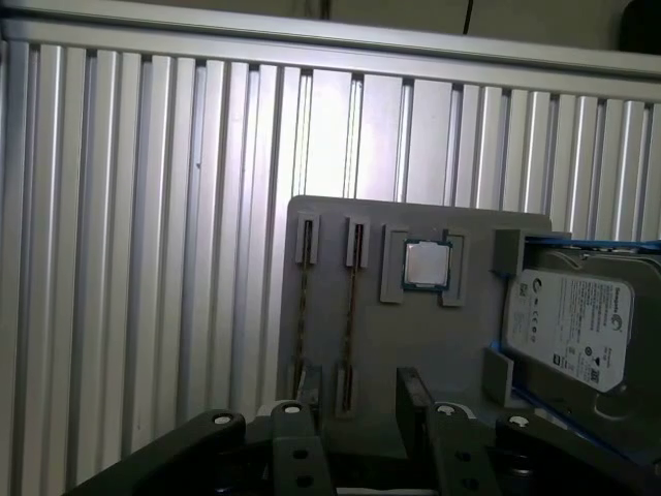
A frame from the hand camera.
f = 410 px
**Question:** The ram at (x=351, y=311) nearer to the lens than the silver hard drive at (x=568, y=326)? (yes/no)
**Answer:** No.

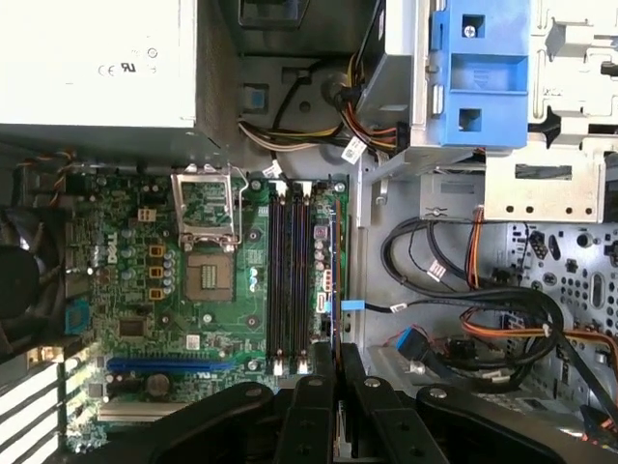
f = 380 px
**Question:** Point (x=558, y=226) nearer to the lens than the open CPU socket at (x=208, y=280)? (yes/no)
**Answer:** Yes.

